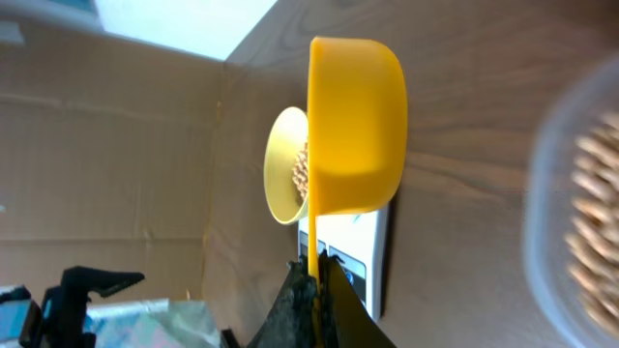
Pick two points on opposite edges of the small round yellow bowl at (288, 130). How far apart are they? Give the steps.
Real size: about 12.0 cm
Edges: (285, 224), (286, 108)
Size in pixels = sqrt((286 - 285)^2 + (224 - 108)^2) = 116 px
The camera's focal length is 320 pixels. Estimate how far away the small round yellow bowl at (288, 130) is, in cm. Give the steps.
Distance = focal length * real size / size in pixels = 320 * 12.0 / 116 = 33.1 cm
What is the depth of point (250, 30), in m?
0.785
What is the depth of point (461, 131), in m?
0.242
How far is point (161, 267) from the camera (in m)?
1.011
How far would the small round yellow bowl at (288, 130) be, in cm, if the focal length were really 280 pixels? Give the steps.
Distance = focal length * real size / size in pixels = 280 * 12.0 / 116 = 29.0 cm
